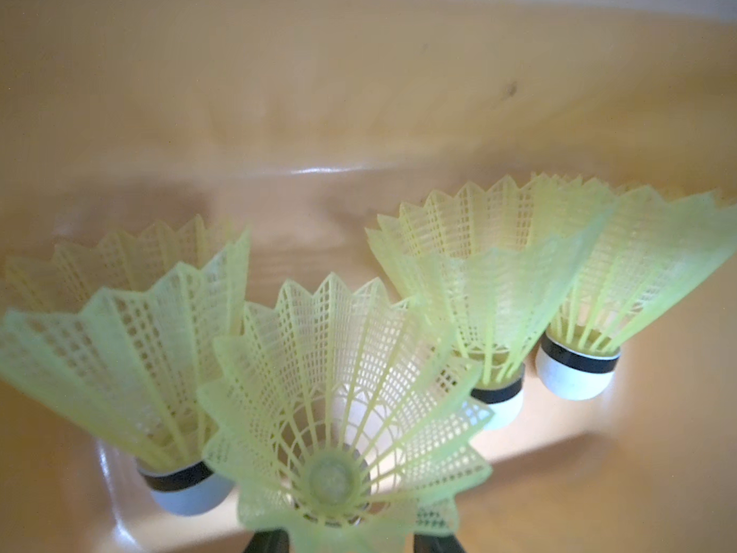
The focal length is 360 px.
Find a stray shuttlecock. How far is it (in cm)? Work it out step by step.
Location: (665, 242)
Opposite edges: (602, 232), (674, 303)
Size in pixels = sqrt((674 - 602)**2 + (303 - 232)**2) = 101 px
Real size ~ 3.4 cm
Distance = focal length * real size / size in pixels = 360 * 3.4 / 101 = 12.1 cm
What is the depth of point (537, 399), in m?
0.16
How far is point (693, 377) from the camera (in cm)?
14.0
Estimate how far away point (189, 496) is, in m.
0.11
